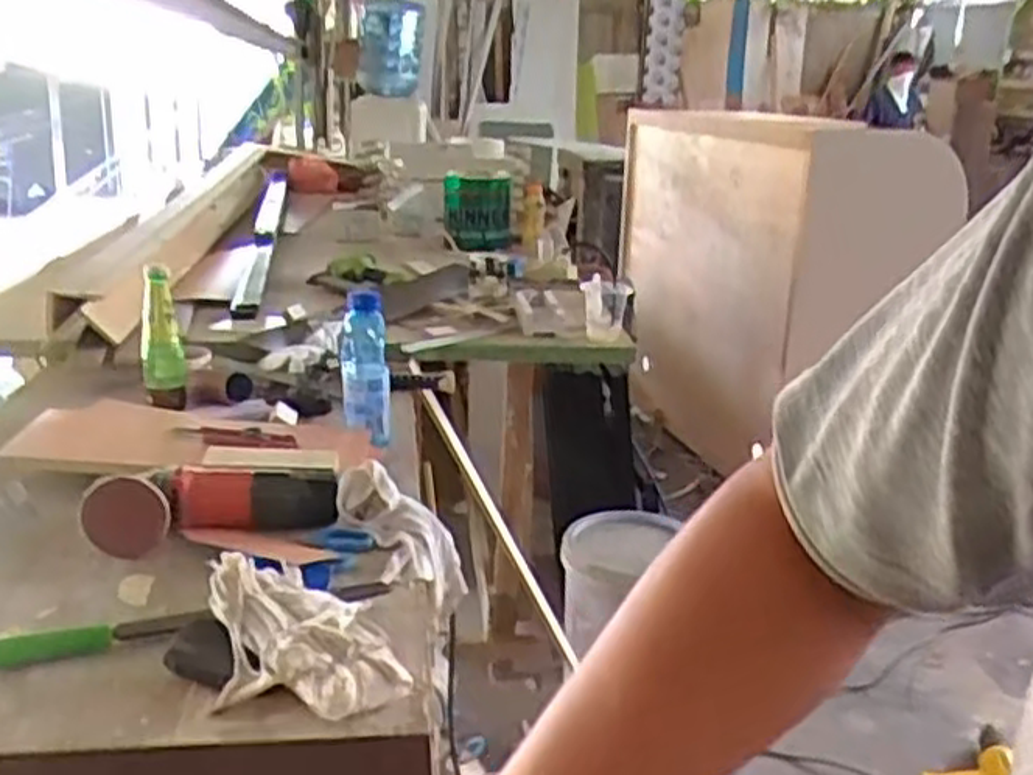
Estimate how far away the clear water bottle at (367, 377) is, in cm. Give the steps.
Opposite edges: (361, 287), (373, 444)
True size ≈ 20.4 cm
Apparent size = √((373 − 361)² + (444 − 287)²) = 157 px
Focal length ≈ 1000 px
Distance from the camera = focal length × true size ÷ apparent size = 1000 × 20.4 ÷ 157 = 129.9 cm
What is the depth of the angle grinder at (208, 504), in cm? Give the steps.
Opposite edges: (79, 522), (337, 494)
True size ≈ 28.0 cm
Apparent size = √((337 − 79)² + (522 − 494)²) = 260 px
Distance from the camera = focal length × true size ÷ apparent size = 1000 × 28.0 ÷ 260 = 107.7 cm
